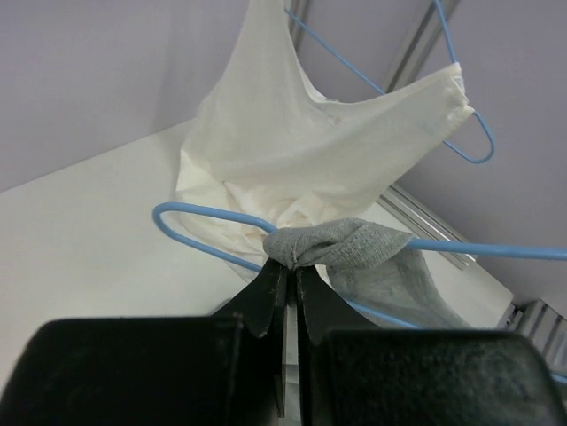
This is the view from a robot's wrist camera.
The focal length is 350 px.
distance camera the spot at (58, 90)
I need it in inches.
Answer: 19.7
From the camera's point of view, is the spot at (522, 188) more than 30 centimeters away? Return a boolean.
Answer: True
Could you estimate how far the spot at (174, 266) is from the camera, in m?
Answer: 0.542
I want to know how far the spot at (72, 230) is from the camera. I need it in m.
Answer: 0.539
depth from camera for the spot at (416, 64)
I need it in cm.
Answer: 53.1
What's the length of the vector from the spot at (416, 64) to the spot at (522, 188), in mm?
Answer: 268
